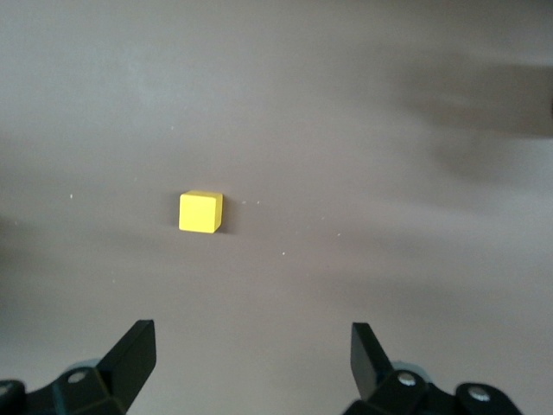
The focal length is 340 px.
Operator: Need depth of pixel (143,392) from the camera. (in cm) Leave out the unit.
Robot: 57
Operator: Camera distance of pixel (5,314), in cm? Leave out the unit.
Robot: 55
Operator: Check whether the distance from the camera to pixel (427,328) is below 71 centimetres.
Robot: Yes
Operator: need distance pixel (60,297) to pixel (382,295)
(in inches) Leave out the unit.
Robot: 20
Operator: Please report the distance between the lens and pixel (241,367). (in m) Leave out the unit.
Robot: 0.55
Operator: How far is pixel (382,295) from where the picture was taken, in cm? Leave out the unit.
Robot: 52
